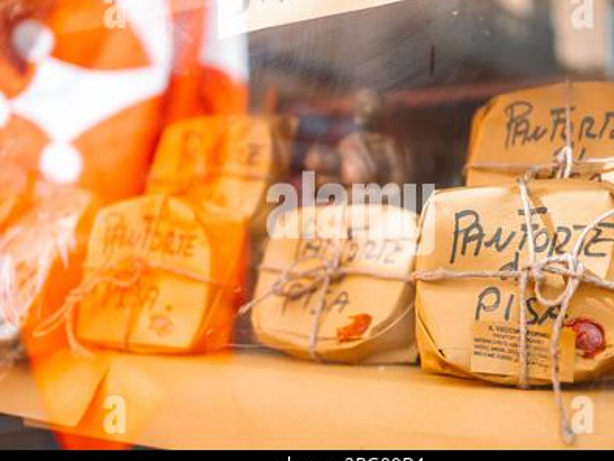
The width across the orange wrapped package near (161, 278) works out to 14 cm.
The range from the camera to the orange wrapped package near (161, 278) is 98 cm.
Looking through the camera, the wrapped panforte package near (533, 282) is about 79 cm away.
